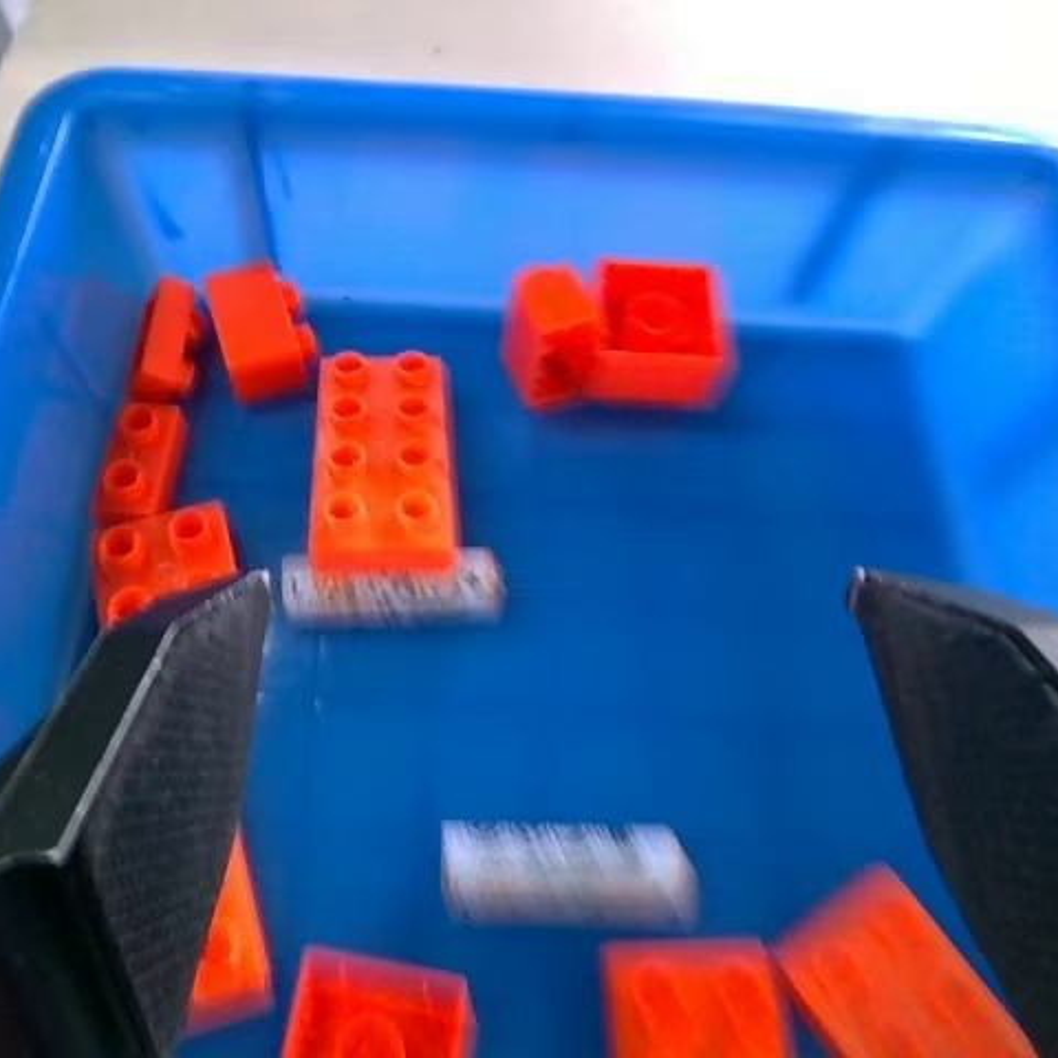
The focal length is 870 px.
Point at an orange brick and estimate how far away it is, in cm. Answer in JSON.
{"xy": [382, 459], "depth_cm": 19.8}
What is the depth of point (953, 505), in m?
0.214
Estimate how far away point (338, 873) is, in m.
0.168
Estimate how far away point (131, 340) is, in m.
0.220
